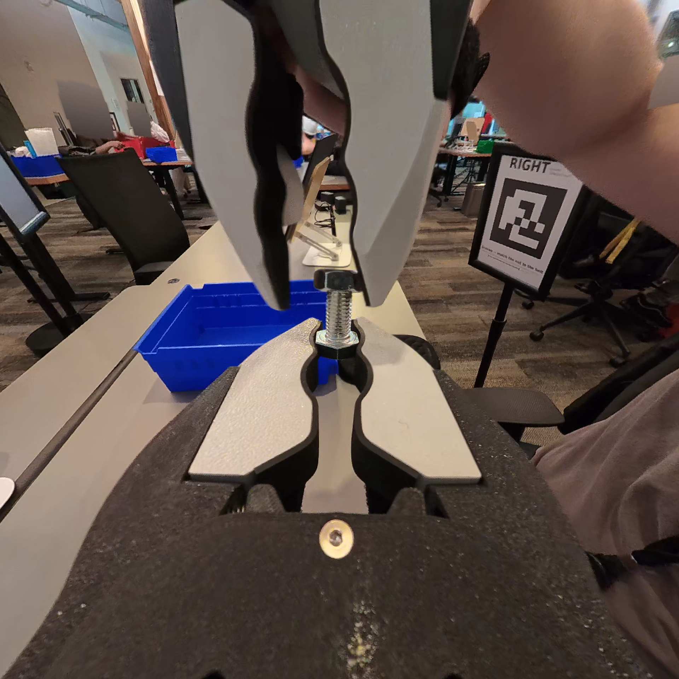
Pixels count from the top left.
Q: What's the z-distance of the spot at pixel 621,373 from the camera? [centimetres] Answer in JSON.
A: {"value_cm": 59.5}
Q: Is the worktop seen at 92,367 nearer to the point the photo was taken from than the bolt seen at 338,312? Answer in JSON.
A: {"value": false}
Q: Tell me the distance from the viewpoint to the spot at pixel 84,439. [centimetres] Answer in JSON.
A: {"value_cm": 40.6}
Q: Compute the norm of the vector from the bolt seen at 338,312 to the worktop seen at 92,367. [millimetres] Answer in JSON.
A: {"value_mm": 628}
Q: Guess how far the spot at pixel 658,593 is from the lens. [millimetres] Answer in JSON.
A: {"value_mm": 262}
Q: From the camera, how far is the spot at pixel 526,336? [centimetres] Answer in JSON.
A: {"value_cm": 176.6}
